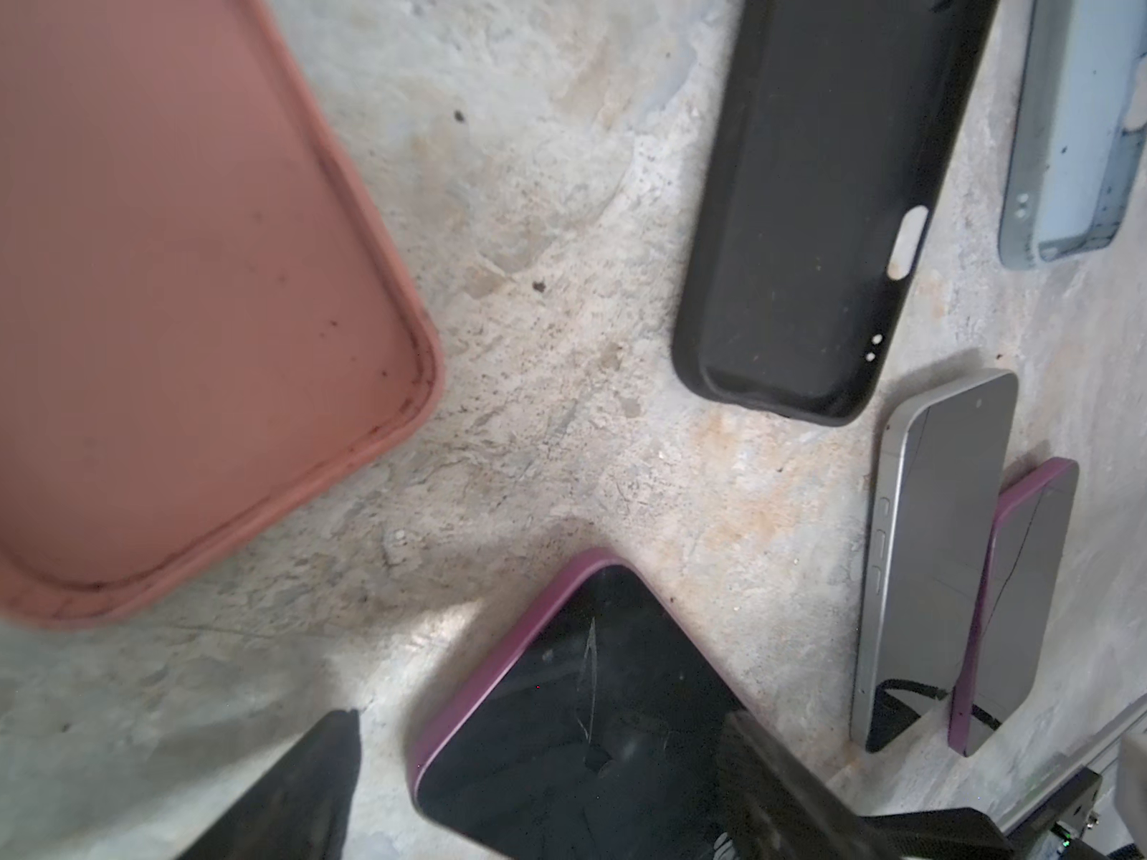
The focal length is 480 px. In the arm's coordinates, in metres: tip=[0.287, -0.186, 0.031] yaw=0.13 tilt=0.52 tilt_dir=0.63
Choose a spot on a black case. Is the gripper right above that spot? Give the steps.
Black case: pixel (849, 79)
Spot straight below the gripper: (500, 679)
Error right in the image ≈ 0.097 m
Error up in the image ≈ 0.132 m
Image right, in the arm's axes = (cos(yaw), sin(yaw)) = (cos(0.13), sin(0.13)) = (0.992, 0.130)
Image up, in the arm's axes = (-sin(yaw), cos(yaw)) = (-0.130, 0.992)
Move = error right × image right + error up × image up = 0.097 × (0.992, 0.130) + 0.132 × (-0.130, 0.992) = (0.079, 0.144) m
New position = tip + move = (0.287, -0.186) + (0.079, 0.144) = (0.366, -0.042) m
Distance to move = √(0.079² + 0.144²) = 0.164 m
Lined up (within 0.02 m)? 0.164 ≥ 0.02, so no
